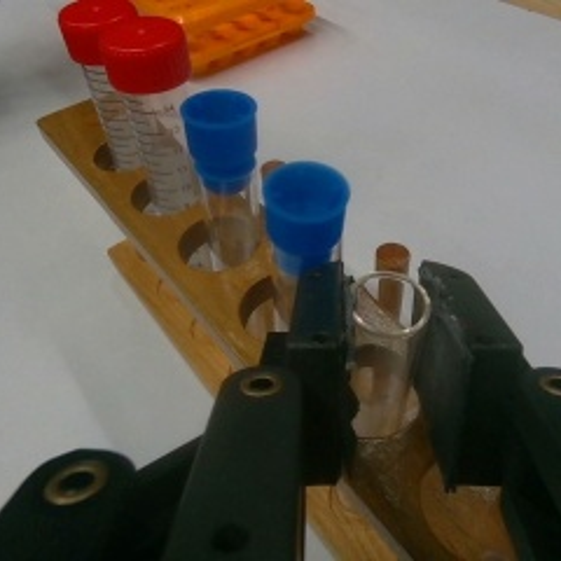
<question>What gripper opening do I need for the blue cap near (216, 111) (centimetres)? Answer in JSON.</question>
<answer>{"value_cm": 1.4}</answer>
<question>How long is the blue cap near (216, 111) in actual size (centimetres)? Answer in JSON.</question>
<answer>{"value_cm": 2.2}</answer>
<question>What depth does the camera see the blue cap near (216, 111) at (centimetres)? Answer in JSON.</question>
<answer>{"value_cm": 11.1}</answer>
